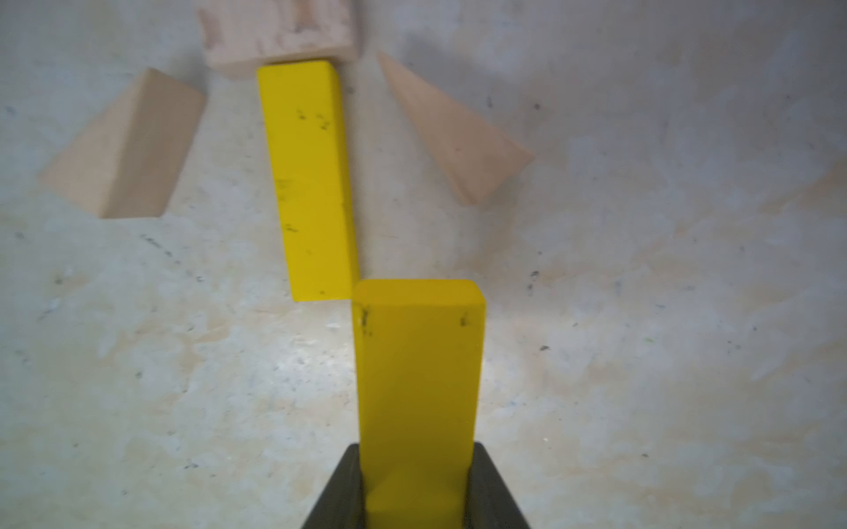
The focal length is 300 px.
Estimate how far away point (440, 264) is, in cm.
14.3
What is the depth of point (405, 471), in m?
0.072
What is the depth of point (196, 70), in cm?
13.0
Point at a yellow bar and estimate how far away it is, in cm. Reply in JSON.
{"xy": [419, 320], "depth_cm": 6.2}
